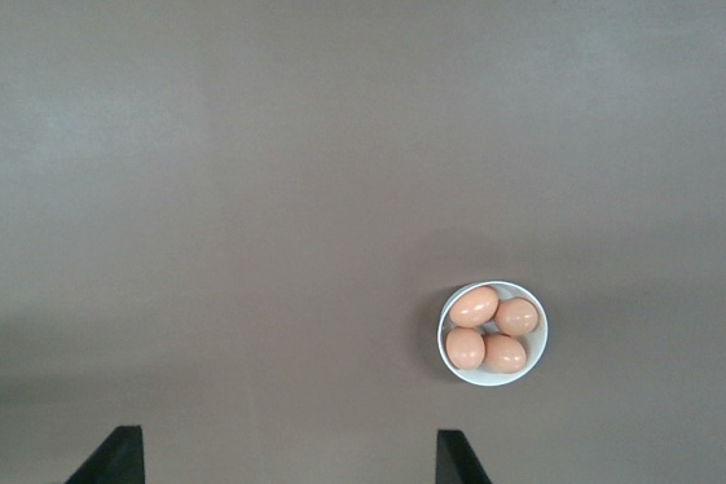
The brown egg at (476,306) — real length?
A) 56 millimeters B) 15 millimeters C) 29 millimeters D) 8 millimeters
A
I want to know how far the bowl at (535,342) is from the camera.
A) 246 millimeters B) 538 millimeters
B
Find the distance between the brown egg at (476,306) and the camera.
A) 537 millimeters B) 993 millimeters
A
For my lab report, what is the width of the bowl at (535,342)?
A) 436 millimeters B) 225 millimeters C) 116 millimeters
C
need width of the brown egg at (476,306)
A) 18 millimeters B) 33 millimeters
B
